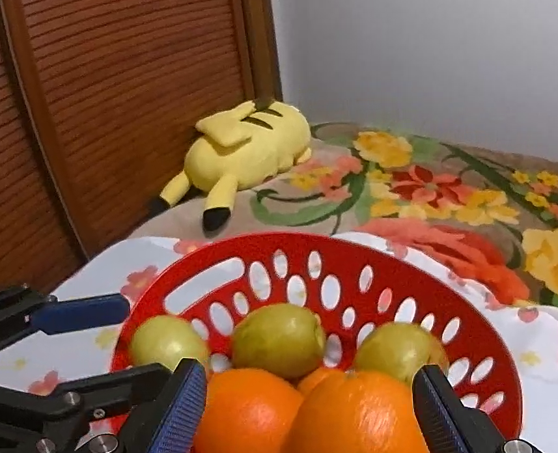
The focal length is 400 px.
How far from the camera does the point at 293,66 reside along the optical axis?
2.24 metres

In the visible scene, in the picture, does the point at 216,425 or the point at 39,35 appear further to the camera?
the point at 39,35

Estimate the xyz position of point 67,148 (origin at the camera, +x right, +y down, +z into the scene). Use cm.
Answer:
(-47.2, -18.1, 79.5)

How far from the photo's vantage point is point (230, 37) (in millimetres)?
1146

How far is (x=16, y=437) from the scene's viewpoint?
0.11m

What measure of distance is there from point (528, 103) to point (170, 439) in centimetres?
208.0

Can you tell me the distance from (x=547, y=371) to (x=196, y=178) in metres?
0.91

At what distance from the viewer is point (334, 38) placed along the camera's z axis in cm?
200.6

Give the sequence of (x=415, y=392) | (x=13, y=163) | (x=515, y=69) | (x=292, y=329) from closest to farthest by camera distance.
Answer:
1. (x=415, y=392)
2. (x=292, y=329)
3. (x=13, y=163)
4. (x=515, y=69)

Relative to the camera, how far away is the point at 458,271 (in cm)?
77.4

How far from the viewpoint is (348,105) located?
7.222 feet

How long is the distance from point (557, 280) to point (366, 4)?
1676 millimetres

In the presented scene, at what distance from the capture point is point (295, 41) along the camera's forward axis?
2136mm

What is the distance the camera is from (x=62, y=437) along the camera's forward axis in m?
0.12

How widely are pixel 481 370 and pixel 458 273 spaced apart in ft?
1.99

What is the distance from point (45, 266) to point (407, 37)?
185.1cm

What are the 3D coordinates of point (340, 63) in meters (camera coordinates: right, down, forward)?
(0.324, -0.909, 2.077)

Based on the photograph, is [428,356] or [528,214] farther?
[528,214]

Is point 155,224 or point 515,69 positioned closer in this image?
point 155,224

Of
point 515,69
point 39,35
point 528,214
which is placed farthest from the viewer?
point 515,69

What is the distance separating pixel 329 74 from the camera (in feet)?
7.04

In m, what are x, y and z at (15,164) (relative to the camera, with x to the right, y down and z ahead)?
(-0.571, -0.145, 0.729)

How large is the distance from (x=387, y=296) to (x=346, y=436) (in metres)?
0.16
